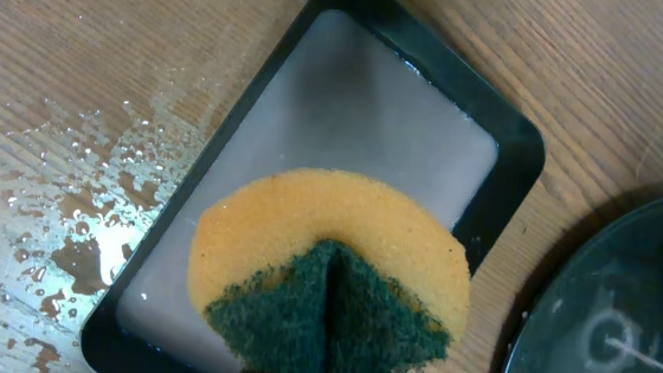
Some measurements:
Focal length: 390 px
[INFO] the point at <461, 12> camera distance: 27.9 centimetres
[INFO] the point at <585, 12> camera distance: 30.6 centimetres
[INFO] the point at <553, 274> camera distance: 32.4 centimetres
[INFO] the point at <622, 121> camera distance: 32.7 centimetres
[INFO] the point at <555, 155> camera distance: 31.4 centimetres
[INFO] the point at <58, 44> camera distance: 21.7 centimetres
[INFO] depth at the point at <15, 114>: 21.6 centimetres
